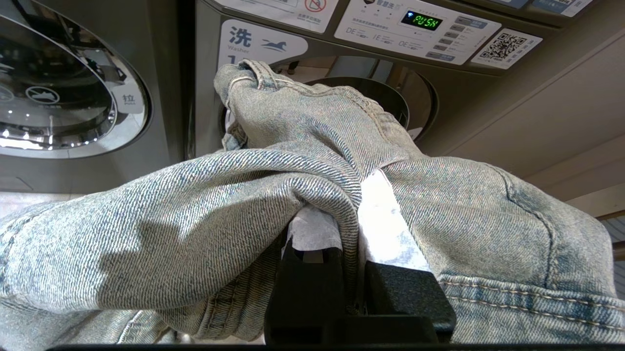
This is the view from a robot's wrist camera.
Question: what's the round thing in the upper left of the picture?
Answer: it's the round door of a washing machine.

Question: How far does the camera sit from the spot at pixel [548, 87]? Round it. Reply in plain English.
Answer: The spot at pixel [548, 87] appears at a camera distance of 0.74 m.

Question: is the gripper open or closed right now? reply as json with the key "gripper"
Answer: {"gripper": "closed"}

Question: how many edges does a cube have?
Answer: a cube has 12 edges.

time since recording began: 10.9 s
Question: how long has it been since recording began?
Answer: it's been 10.9 seconds since recording began.

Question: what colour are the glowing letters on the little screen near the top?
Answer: bright green

